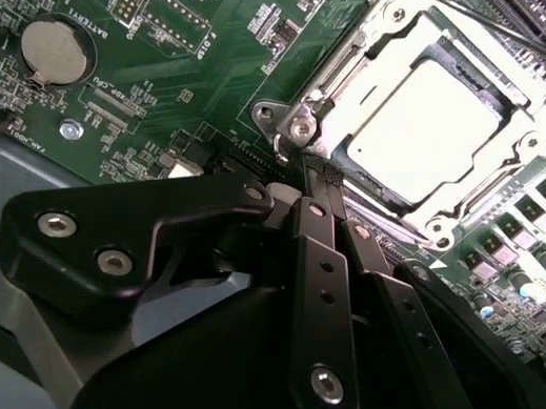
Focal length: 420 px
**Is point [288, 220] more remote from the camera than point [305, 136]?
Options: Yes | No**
No

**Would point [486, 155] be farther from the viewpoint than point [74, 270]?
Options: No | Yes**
Yes

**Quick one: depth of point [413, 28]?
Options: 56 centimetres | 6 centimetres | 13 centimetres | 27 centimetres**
13 centimetres

